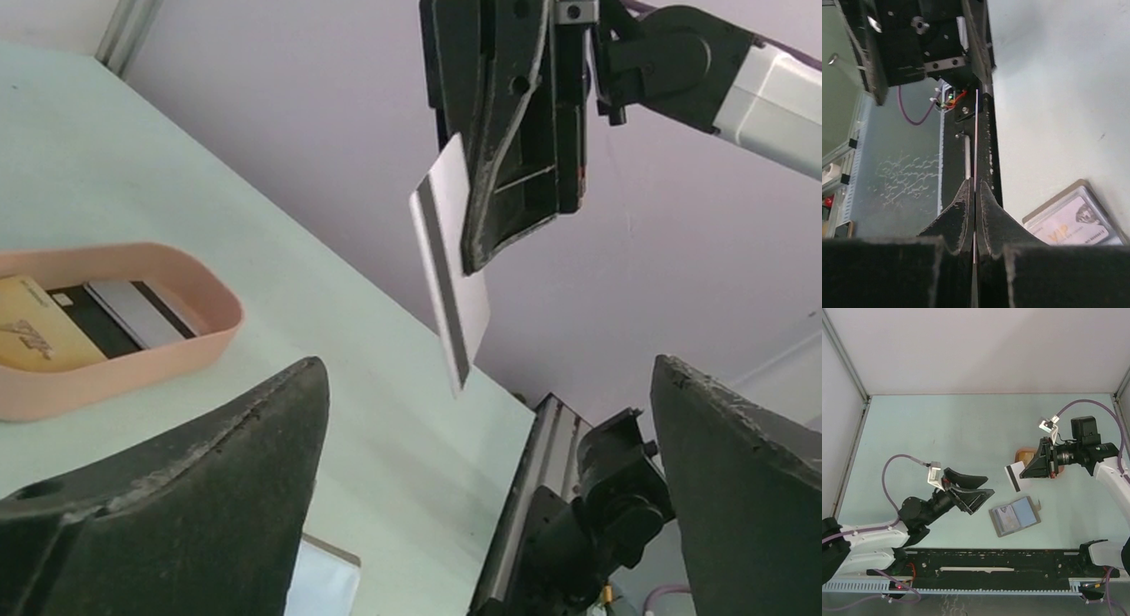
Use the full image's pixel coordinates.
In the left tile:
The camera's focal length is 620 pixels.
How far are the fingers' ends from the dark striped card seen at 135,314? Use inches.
15.1
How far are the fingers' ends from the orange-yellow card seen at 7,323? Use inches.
13.4
